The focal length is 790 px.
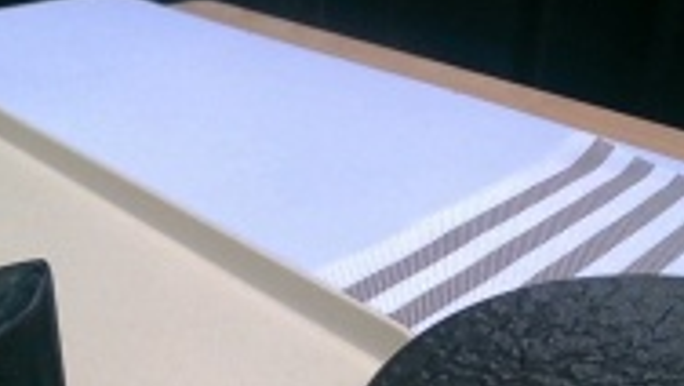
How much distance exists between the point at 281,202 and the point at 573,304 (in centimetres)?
15.3

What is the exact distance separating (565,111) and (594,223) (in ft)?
0.673

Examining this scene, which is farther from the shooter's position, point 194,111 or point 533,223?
point 194,111

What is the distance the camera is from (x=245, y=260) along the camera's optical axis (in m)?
0.300

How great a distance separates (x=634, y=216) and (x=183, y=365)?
21.7 centimetres

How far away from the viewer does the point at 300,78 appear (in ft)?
1.727

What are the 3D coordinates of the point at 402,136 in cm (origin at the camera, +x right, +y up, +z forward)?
(3.4, 3.1, 44.1)

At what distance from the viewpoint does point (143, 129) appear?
439mm

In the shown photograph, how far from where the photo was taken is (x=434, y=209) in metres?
0.360

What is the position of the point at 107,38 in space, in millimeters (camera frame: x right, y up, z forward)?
(-173, 114, 595)

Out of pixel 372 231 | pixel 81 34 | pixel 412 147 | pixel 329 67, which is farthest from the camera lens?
pixel 81 34

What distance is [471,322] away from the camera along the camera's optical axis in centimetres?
24.3

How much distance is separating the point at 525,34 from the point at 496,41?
0.070 meters

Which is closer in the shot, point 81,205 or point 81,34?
point 81,205

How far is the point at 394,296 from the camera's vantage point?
0.970ft

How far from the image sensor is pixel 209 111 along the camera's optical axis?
0.468 metres

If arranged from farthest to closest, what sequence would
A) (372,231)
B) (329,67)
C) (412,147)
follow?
1. (329,67)
2. (412,147)
3. (372,231)

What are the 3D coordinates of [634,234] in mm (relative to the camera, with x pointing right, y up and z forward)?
(128, -19, 343)

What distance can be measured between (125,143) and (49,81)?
0.403 feet

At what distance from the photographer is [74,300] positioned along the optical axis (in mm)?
286

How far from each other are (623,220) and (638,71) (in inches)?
64.90

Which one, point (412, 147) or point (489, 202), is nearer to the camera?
point (489, 202)

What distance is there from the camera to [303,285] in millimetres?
282
